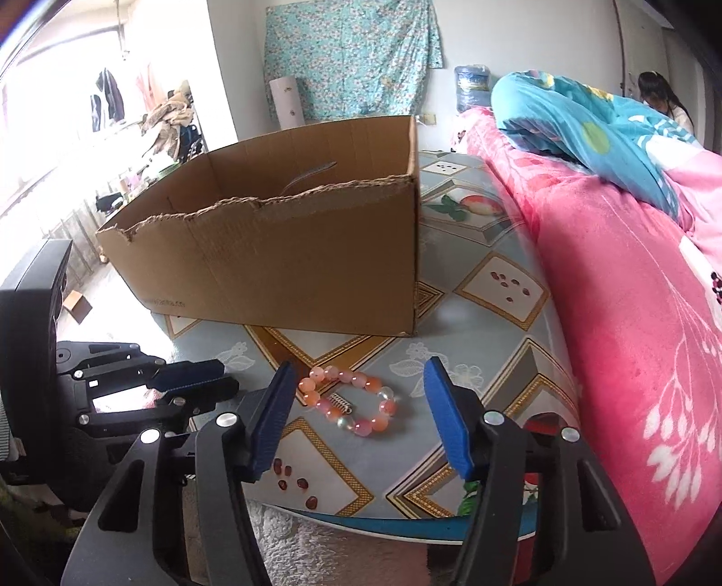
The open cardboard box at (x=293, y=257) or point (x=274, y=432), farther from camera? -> The open cardboard box at (x=293, y=257), by depth.
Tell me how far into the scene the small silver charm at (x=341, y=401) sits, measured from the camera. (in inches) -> The small silver charm at (x=341, y=401) sits about 6.3 in away.
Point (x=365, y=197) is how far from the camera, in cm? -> I'd estimate 12.0 cm.
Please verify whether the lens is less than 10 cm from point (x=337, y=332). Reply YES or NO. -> NO.
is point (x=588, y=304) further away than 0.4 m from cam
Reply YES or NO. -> NO.
